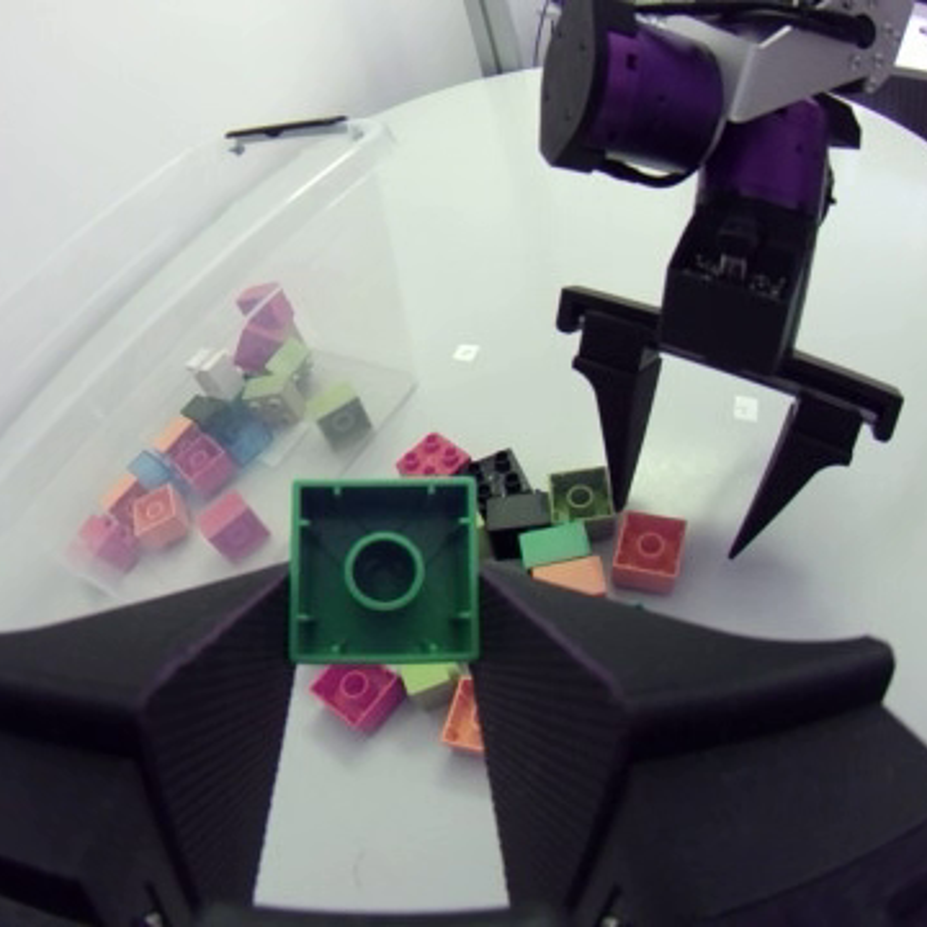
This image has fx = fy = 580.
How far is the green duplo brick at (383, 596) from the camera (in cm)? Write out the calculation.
Physical size ≈ 3.1 cm
Endpoints: (383, 480), (383, 663)
Size in pixels = 663 − 480 = 183 px
Distance = focal length × physical size ÷ size in pixels = 580 × 3.1 ÷ 183 = 9.8 cm
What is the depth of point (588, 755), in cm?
4.7
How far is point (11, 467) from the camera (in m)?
0.174
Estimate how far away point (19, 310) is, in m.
0.314
